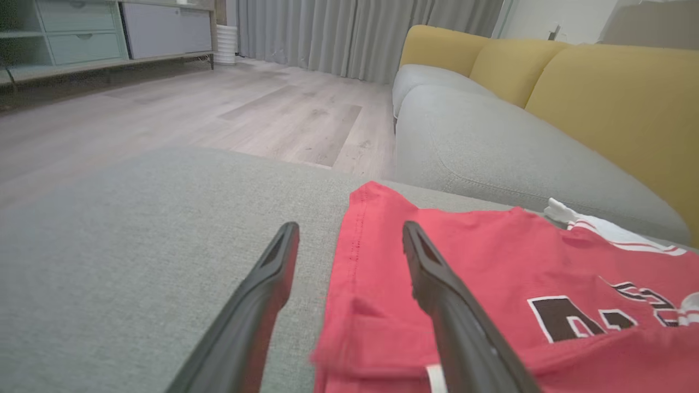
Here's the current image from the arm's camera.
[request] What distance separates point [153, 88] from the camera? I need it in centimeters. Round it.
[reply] The depth is 170 centimeters.
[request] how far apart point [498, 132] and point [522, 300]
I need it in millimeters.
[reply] Around 616 millimeters.
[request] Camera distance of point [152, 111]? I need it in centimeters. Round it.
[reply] About 138 centimeters.
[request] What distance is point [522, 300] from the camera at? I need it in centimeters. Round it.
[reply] Roughly 19 centimeters.
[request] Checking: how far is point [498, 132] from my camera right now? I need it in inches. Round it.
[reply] Somewhere near 27 inches.
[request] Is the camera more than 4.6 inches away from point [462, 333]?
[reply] no
